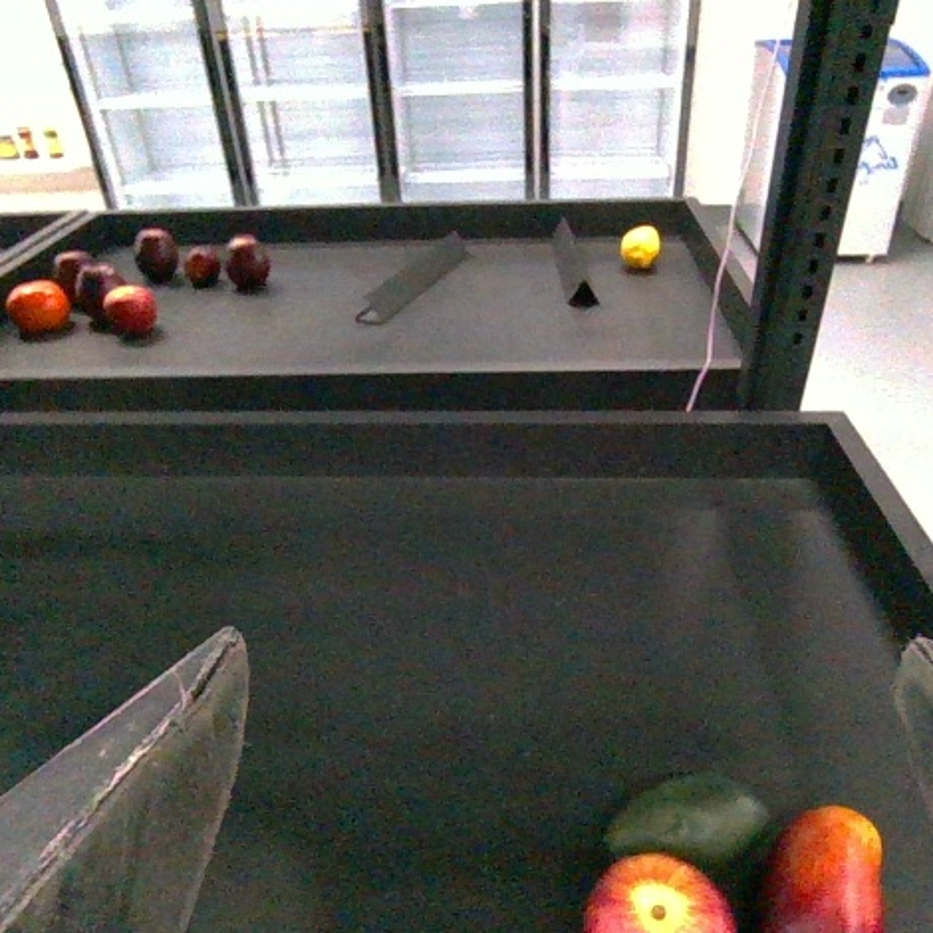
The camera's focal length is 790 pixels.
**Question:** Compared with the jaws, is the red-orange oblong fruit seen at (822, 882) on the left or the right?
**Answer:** right

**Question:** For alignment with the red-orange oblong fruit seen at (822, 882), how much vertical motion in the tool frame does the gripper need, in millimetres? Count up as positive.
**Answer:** -327

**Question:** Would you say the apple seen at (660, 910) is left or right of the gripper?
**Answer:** right

